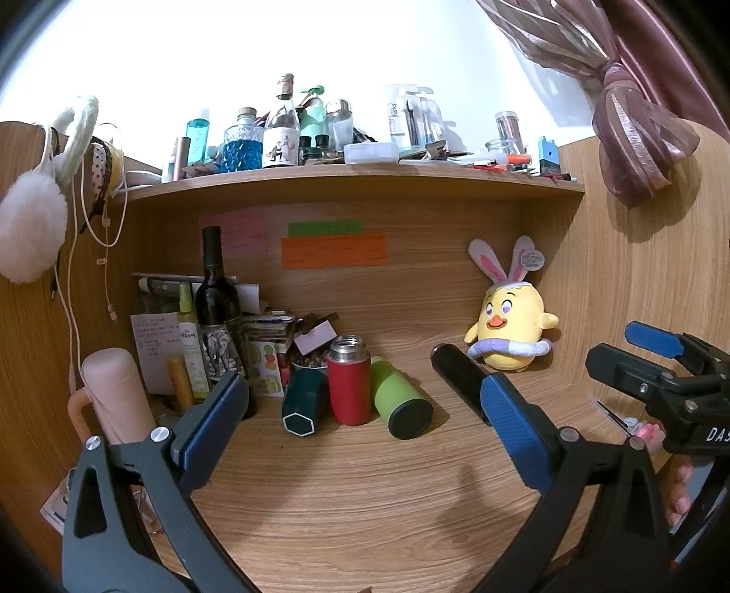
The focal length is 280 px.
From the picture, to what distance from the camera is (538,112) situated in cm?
46.8

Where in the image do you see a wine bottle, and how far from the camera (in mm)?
(216, 300), 355 mm

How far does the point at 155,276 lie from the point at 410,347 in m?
0.529

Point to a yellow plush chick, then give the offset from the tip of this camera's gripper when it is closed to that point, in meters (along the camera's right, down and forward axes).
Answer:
[510, 329], offset (0.271, 0.028, 0.340)

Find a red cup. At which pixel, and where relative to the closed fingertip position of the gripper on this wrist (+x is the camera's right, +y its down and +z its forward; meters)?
(348, 387), offset (-0.023, 0.092, 0.239)

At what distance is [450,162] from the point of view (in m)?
0.334

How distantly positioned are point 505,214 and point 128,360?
75.2cm

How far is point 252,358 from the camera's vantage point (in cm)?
44.4

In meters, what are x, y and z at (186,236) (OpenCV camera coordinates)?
(-0.379, -0.124, 0.499)

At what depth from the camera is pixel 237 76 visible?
0.453 meters

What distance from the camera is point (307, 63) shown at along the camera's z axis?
0.471m

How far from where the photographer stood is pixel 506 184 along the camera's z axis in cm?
35.4

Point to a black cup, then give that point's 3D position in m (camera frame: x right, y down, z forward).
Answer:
[460, 376], at (0.153, 0.131, 0.422)

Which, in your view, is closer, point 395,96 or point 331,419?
point 331,419

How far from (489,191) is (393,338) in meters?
0.358

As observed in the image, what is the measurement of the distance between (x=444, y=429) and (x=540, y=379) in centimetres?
25.1

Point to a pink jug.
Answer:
[119, 397]

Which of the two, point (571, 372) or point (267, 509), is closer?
point (267, 509)

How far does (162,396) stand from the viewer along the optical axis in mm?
387

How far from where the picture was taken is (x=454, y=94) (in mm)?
527

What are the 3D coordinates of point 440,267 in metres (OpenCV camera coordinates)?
(0.161, -0.060, 0.584)

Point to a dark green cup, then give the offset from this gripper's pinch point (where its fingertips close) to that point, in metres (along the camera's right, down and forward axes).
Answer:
(304, 402), offset (-0.084, 0.112, 0.229)

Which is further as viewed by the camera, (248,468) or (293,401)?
(293,401)
